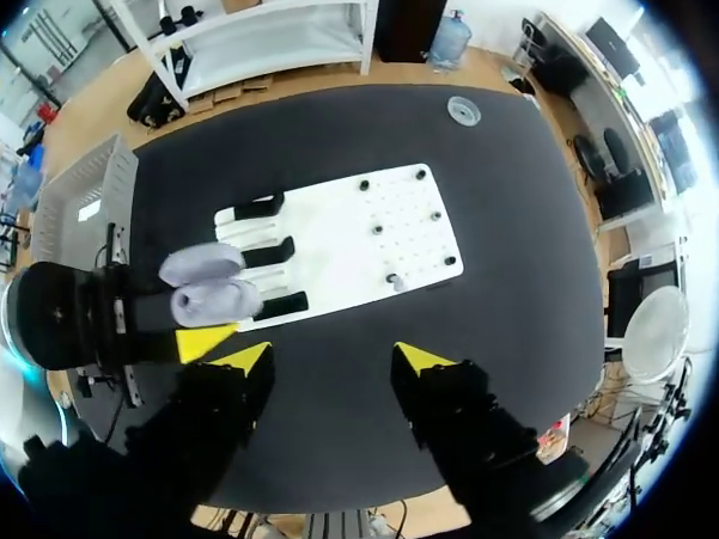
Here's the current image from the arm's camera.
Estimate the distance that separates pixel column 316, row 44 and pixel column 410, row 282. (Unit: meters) ~1.559 meters
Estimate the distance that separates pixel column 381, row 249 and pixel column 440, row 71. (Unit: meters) ~1.700 meters
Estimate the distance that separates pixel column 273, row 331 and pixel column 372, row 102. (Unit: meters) ~0.368 meters
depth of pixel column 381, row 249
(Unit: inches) ~11.9 inches
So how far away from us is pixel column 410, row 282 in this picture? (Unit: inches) ~11.9 inches
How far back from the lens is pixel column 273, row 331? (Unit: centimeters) ~28.4 centimeters
